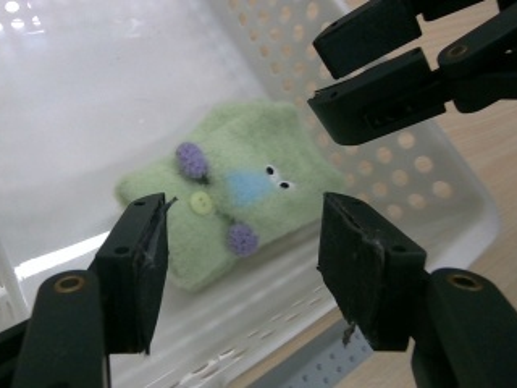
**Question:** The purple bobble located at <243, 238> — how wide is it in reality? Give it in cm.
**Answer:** I'd say 1.4 cm.

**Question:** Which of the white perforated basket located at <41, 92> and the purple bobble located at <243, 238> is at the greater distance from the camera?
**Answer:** The white perforated basket lies farther out.

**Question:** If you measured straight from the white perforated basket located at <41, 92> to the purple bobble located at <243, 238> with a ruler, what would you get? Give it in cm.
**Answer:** About 15.0 cm apart.

